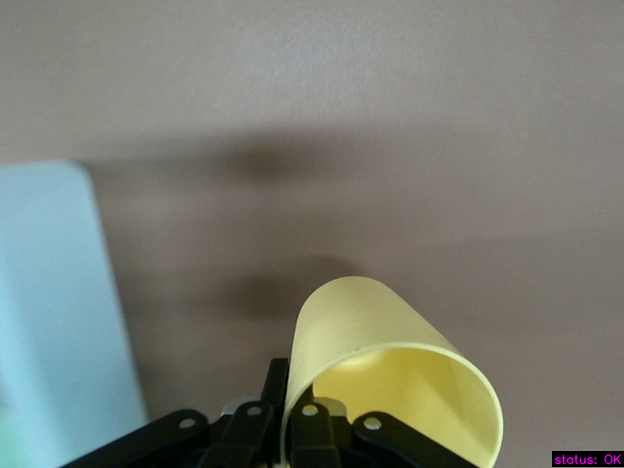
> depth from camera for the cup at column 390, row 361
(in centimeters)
20 cm
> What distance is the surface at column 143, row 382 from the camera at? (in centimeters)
26 cm
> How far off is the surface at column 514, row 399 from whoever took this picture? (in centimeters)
29 cm
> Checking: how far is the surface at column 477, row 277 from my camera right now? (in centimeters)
25 cm
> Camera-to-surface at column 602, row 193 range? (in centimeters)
24 cm
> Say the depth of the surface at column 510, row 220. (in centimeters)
24 cm
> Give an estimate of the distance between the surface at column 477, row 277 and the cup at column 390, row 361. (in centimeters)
9 cm
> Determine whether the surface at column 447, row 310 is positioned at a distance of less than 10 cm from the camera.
no
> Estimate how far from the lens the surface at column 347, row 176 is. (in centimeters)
22 cm
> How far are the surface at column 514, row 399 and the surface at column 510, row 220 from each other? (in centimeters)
15 cm
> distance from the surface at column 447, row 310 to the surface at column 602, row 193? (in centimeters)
12 cm
